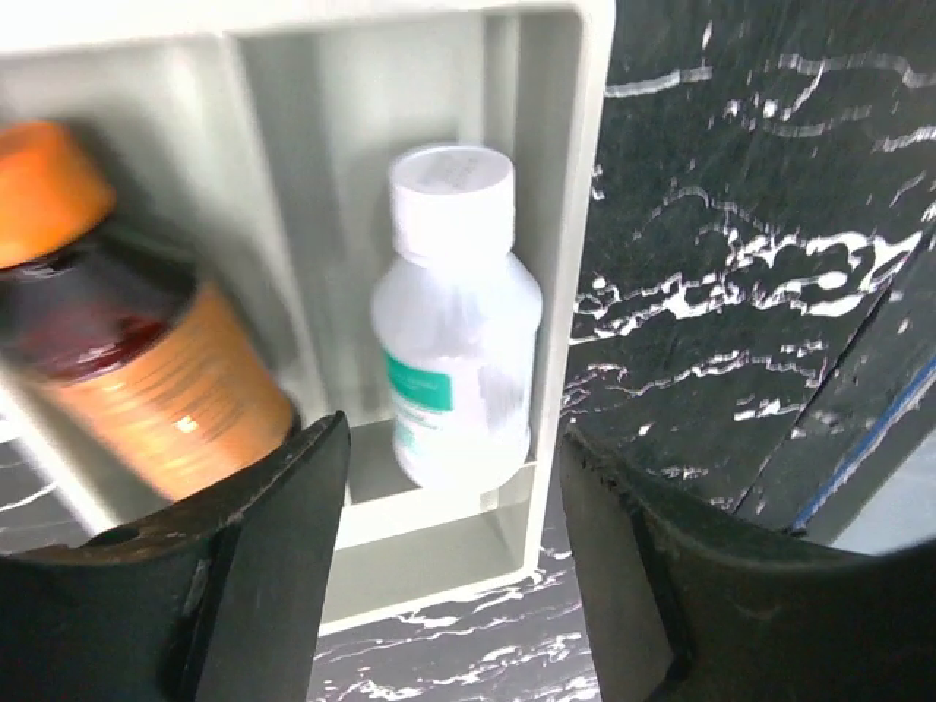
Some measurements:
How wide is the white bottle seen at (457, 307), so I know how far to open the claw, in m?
Roughly 0.044m.

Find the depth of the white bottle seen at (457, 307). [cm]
Around 13.9cm.

